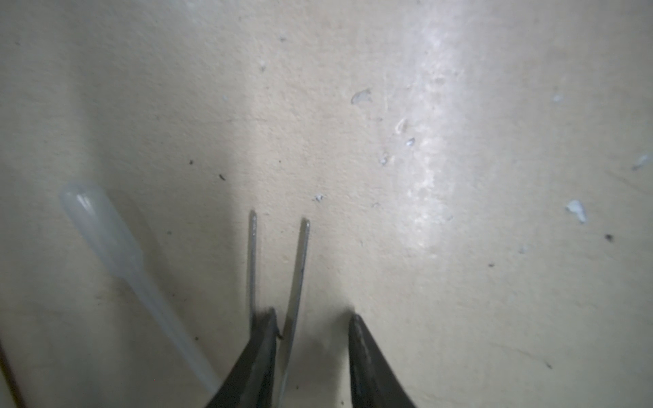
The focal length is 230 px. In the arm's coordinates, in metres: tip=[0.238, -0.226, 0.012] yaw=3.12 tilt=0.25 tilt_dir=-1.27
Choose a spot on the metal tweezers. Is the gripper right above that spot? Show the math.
Metal tweezers: at (300, 269)
Spot straight below the gripper: (311, 323)
Offset right in the image ≈ -0.005 m
Offset up in the image ≈ 0.024 m
Image right, in the arm's axes = (cos(yaw), sin(yaw)) = (cos(3.12), sin(3.12)) = (-1.000, 0.022)
Image up, in the arm's axes = (-sin(yaw), cos(yaw)) = (-0.022, -1.000)
Move = offset right · image right + offset up · image up = -0.005 · (-1.000, 0.022) + 0.024 · (-0.022, -1.000) = (0.004, -0.024) m
New position = tip + move = (0.238, -0.226) + (0.004, -0.024) = (0.242, -0.250) m
Length of the move = √(0.004² + (-0.024)²) = 0.024 m
Lined up (within 0.02 m)? 0.024 ≥ 0.02, so no
